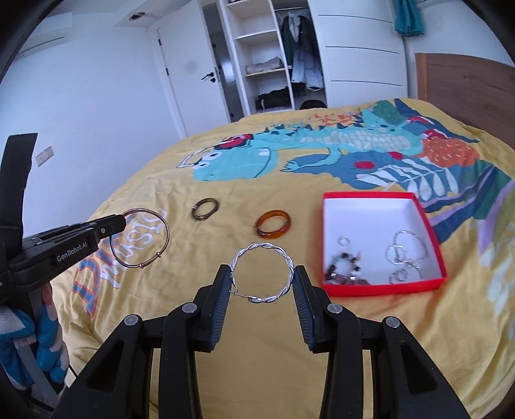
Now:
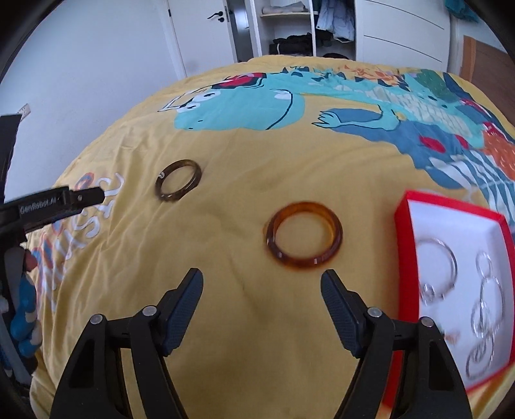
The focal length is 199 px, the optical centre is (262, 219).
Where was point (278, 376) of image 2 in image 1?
[263, 280]
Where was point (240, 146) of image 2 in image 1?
[239, 189]
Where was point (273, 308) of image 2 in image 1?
[259, 253]
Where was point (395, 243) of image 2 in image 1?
[320, 221]
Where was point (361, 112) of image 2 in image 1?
[314, 156]
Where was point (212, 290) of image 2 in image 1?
[230, 252]
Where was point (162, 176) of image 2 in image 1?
[195, 207]
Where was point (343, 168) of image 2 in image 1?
[295, 192]
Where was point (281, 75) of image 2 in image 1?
[264, 135]
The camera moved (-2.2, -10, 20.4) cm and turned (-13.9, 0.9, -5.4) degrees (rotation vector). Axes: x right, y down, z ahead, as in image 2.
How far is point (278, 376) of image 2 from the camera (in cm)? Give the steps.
In image 1: (263, 280)
Lens distortion: too large to triangulate
Depth ≈ 11.8 cm
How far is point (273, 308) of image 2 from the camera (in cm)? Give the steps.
In image 1: (259, 253)
Lens distortion: too large to triangulate
Depth ≈ 15.5 cm
